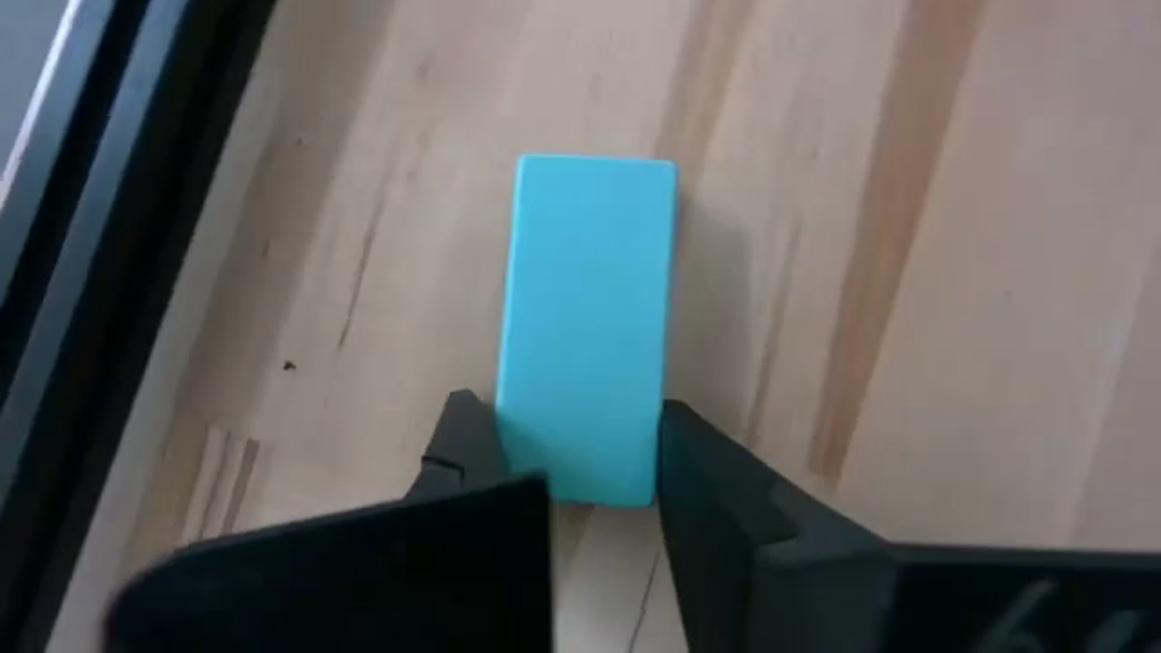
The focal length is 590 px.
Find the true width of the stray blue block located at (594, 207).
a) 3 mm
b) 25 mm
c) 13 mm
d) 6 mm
b

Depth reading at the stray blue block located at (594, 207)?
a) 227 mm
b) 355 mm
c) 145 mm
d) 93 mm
d

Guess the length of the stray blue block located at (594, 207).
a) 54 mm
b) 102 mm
a

